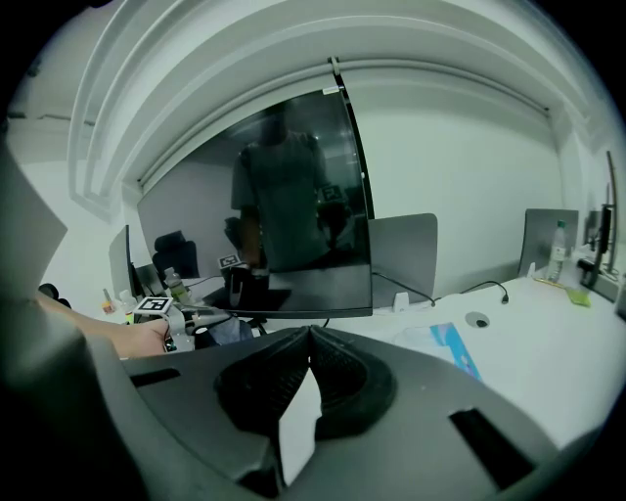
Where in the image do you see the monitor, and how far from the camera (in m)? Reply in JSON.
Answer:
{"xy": [264, 225], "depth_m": 0.231}

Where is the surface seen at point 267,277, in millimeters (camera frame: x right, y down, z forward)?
(-83, 45, 261)

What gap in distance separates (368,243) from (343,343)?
0.160 metres

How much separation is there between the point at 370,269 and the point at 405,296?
0.704 feet

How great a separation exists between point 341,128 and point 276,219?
161mm

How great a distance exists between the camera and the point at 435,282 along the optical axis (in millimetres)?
557

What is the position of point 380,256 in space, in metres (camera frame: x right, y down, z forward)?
(0.159, 0.010, 0.333)

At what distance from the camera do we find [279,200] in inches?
8.40

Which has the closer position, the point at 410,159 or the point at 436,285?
the point at 410,159

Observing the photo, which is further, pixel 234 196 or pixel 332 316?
pixel 332 316

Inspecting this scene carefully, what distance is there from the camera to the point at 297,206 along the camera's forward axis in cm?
21.1

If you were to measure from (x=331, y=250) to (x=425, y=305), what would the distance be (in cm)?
33.9

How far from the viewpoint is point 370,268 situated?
222mm

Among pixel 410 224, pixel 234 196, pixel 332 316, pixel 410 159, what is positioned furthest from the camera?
pixel 410 159

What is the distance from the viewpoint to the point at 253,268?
261 mm

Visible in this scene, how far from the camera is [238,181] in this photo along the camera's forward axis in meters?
0.215

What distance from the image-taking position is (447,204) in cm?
47.5

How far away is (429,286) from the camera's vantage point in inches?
12.83
